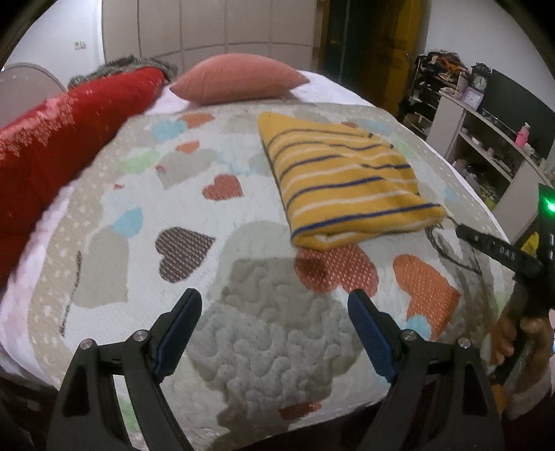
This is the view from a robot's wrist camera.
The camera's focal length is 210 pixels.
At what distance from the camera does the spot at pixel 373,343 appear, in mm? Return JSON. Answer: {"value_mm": 78}
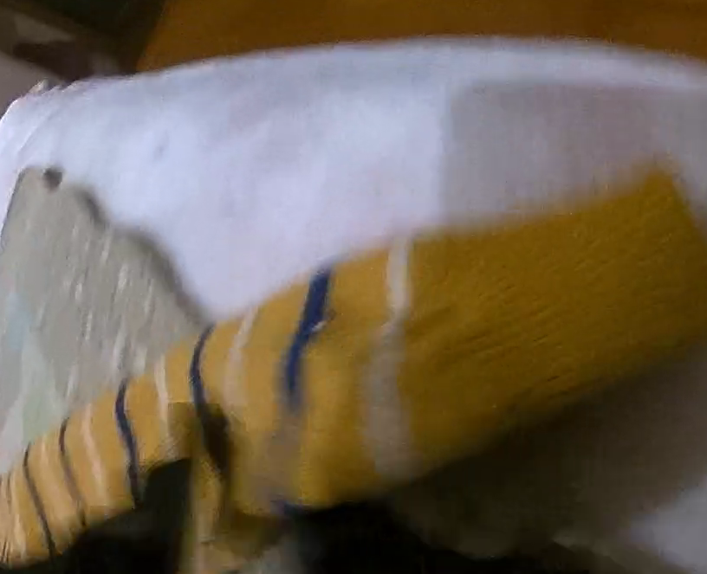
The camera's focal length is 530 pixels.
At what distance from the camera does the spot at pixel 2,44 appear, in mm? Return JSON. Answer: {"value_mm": 1899}
